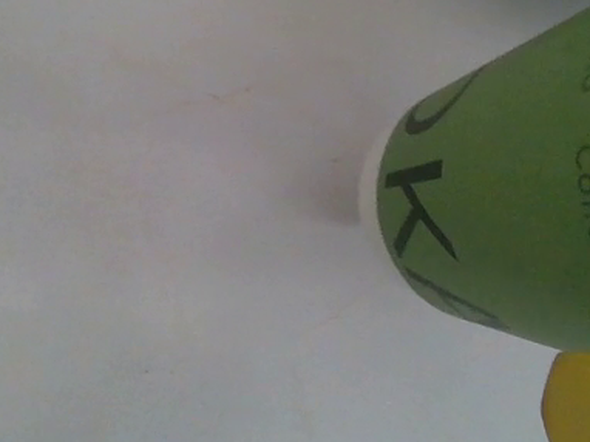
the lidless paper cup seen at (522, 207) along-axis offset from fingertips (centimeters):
3.2
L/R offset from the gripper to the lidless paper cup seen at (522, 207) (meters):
0.055 to the right
